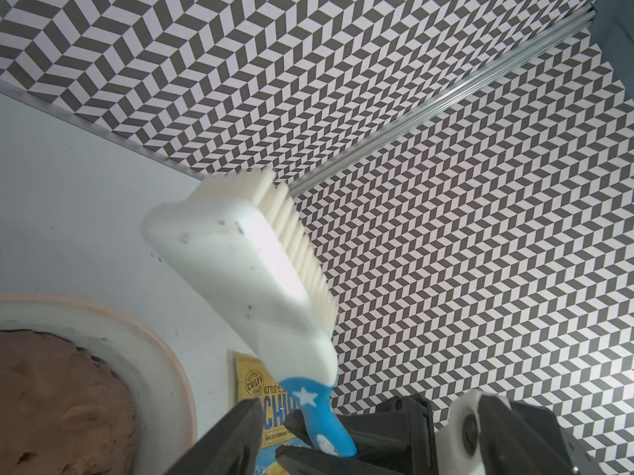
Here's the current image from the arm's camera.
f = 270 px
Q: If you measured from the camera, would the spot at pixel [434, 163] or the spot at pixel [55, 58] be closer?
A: spot at pixel [55, 58]
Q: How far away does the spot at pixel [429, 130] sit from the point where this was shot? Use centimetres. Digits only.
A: 71.8
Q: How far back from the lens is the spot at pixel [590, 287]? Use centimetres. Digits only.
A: 52.7
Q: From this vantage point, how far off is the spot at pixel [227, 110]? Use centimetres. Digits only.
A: 56.0
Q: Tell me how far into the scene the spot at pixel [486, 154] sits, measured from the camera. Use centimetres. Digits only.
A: 65.1
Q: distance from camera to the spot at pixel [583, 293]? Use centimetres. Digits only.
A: 53.1
